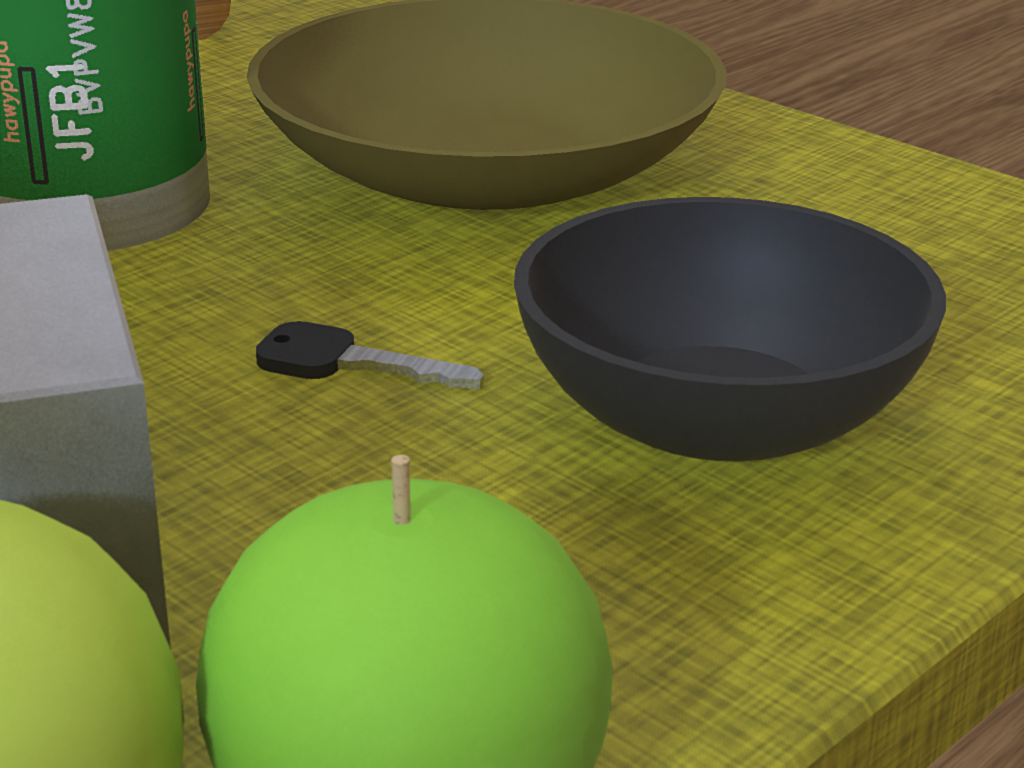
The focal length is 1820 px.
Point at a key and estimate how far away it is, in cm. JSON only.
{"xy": [339, 351], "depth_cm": 42.0}
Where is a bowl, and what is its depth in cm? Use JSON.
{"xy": [727, 322], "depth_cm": 42.5}
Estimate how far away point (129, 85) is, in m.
0.458
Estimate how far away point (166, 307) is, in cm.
44.7
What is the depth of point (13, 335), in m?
0.300
